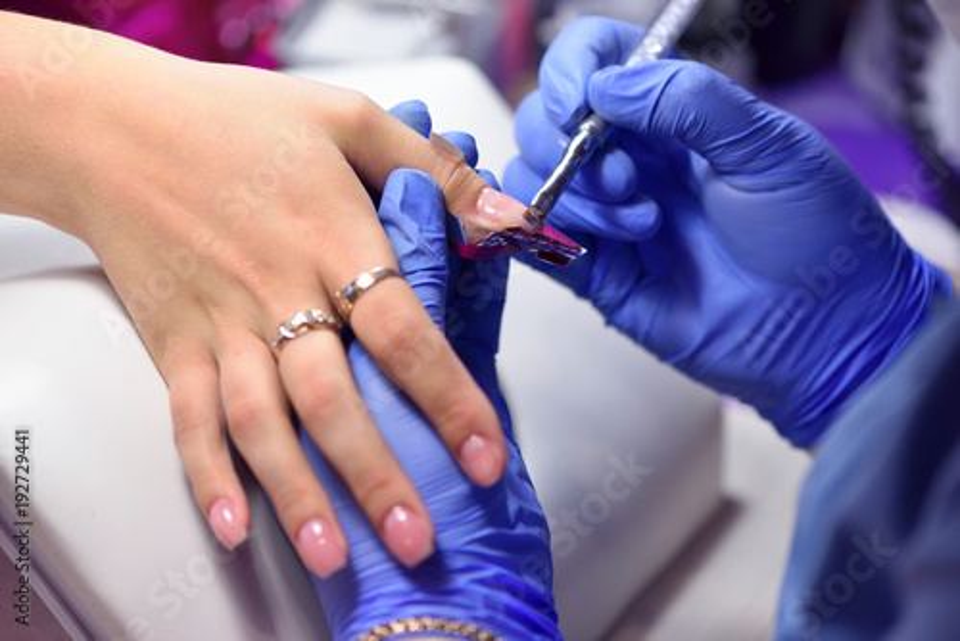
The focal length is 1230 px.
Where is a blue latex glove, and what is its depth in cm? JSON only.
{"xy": [722, 231], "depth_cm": 42.1}
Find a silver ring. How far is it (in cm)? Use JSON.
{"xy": [302, 327], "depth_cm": 33.4}
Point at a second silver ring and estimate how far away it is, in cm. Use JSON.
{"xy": [360, 288], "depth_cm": 33.1}
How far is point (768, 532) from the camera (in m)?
0.438
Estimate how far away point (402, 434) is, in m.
0.326
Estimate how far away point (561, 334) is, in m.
0.419
